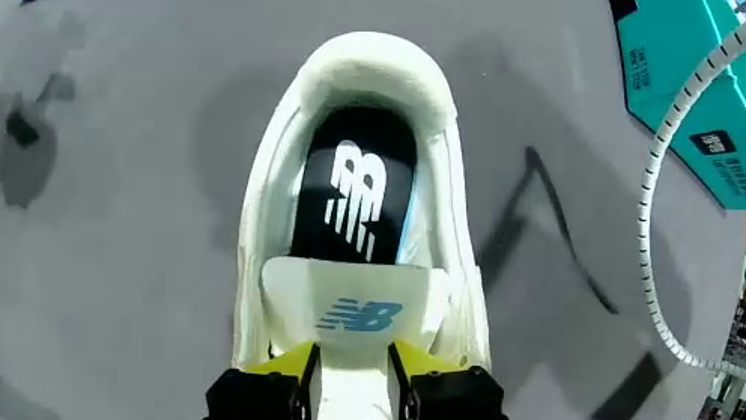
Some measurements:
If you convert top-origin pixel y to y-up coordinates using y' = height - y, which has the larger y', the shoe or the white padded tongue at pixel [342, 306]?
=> the shoe
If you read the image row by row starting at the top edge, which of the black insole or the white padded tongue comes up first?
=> the black insole
